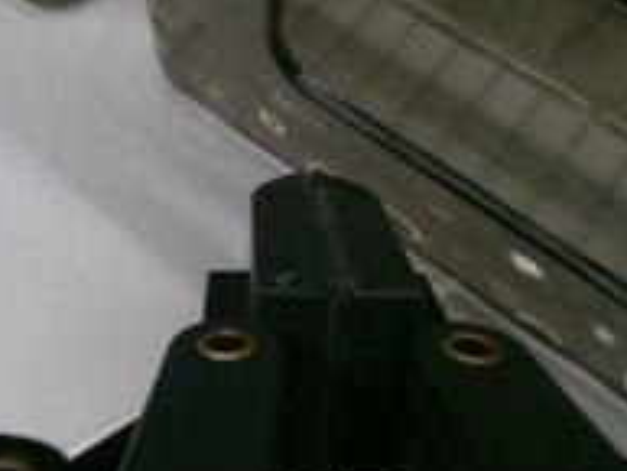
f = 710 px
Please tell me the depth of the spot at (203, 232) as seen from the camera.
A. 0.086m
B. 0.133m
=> B. 0.133m
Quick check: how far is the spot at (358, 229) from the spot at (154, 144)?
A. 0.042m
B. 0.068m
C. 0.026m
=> B. 0.068m
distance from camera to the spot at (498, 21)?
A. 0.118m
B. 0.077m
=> B. 0.077m
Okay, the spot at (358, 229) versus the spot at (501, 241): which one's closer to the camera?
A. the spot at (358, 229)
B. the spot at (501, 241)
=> A. the spot at (358, 229)
